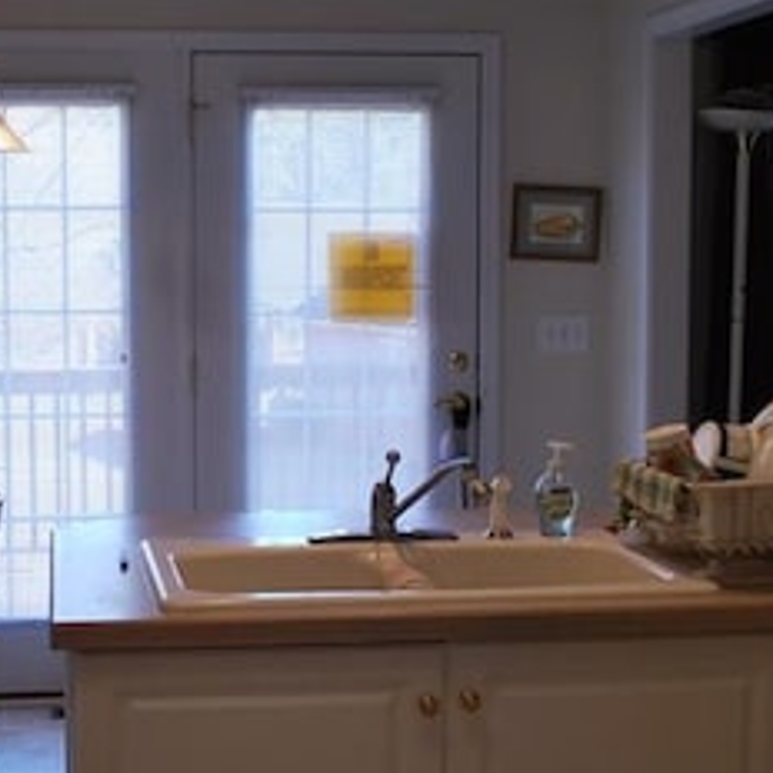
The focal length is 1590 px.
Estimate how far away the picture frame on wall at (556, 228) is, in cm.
493.0
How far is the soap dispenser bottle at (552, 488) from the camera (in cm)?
278.3
